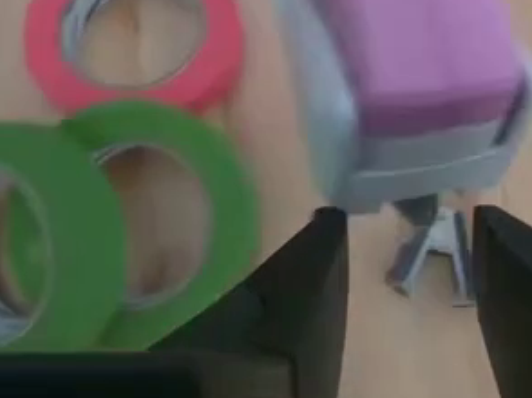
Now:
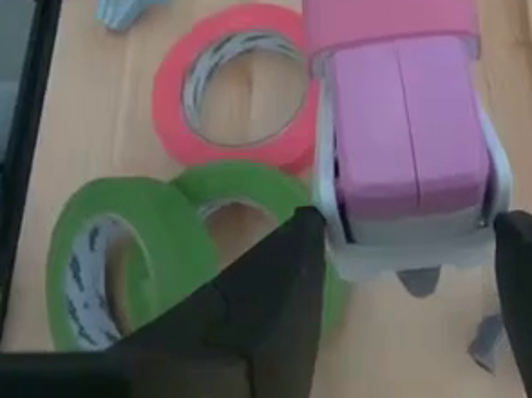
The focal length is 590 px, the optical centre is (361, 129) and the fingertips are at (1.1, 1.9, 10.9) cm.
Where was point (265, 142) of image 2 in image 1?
[162, 82]
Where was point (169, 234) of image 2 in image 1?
[61, 184]
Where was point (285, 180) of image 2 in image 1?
[192, 120]
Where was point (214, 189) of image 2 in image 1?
[110, 132]
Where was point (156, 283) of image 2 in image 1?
[50, 241]
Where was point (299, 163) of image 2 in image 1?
[203, 102]
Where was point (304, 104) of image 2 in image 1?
[204, 42]
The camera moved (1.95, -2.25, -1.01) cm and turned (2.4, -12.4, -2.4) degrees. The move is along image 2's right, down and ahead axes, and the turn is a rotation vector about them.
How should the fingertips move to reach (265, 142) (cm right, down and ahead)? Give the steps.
Same point in image 1: (162, 82)
Lens distortion: small
Without the rotation = (162, 82) rotated by (-2.4, 12.4, 2.4) degrees = (298, 103)
Shift in y = 103 - 142 = -39 px
Pixels from centre = 103 - 129 = -26 px
Depth = (focal length * move down - pixels from centre * move ahead) / shift = (590 * (-2.25) - (-26) * (-1.01)) / (-39) = (-1327.5 - 26.26) / (-39) = -1353.76 / (-39) = 34.7 cm
Right of the camera = (x - centre x) * depth / focal length = (265 - 361) * 34.7 / 590 = -5.6 cm
Down from the camera = (y - centre y) * depth / focal length = (142 - 129) * 34.7 / 590 = 0.8 cm
From the fingertips = (right, down, depth) - fingertips = (-5.6, 0.8, 34.7) - (1.1, 1.9, 10.9) = (-6.7, -1.1, 23.8) cm
Between the fingers? no
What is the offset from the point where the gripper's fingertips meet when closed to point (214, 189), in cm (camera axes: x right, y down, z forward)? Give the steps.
Same point in image 1: (110, 132)
Lens distortion: small
Without the rotation = (110, 132) rotated by (-2.4, 12.4, 2.4) degrees = (250, 149)
Shift in y = 149 - 189 = -40 px
Pixels from centre = 149 - 129 = 20 px
Depth = (focal length * move down - pixels from centre * move ahead) / shift = (590 * (-2.25) - 20 * (-1.01)) / (-40) = (-1327.5 - (-20.2)) / (-40) = -1307.3 / (-40) = 32.7 cm
Right of the camera = (x - centre x) * depth / focal length = (214 - 361) * 32.7 / 590 = -8.1 cm
Down from the camera = (y - centre y) * depth / focal length = (189 - 129) * 32.7 / 590 = 3.3 cm
From the fingertips = (right, down, depth) - fingertips = (-8.1, 3.3, 32.7) - (1.1, 1.9, 10.9) = (-9.2, 1.4, 21.8) cm
Between the fingers? no
